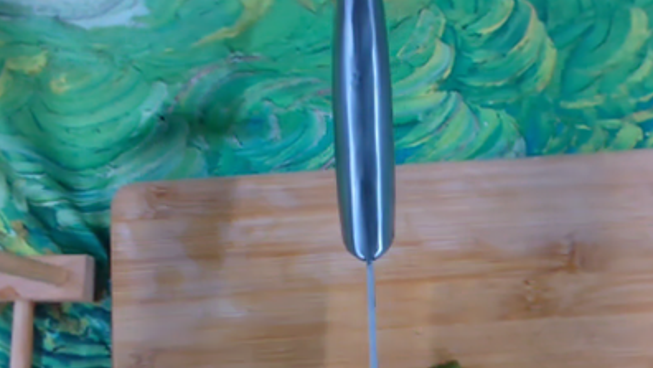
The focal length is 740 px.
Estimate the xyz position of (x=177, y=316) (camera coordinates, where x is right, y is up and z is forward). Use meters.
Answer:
(-0.070, -0.063, 0.357)

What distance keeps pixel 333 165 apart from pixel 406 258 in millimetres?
64

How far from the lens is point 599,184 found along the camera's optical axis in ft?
1.17

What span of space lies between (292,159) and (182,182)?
2.21 inches

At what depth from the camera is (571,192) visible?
355mm

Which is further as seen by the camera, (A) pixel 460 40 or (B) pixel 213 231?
(A) pixel 460 40

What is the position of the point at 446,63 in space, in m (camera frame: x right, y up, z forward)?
(0.063, 0.063, 0.391)

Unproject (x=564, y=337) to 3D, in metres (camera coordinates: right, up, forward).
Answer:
(0.112, -0.072, 0.341)

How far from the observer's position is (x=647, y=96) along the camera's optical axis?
37.9cm

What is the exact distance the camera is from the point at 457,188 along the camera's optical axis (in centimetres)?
36.0

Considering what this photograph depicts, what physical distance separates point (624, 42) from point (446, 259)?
0.501ft

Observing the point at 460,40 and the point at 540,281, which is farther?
the point at 460,40

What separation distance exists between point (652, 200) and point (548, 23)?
109 millimetres

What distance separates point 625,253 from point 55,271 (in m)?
0.27

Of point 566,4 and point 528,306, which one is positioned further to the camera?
point 566,4

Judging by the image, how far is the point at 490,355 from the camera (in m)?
0.34

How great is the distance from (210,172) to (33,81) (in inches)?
4.03

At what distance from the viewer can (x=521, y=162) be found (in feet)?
1.18

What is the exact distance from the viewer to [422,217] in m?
0.36

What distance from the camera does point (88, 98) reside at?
39.7cm

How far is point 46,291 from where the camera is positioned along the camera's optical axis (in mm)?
365
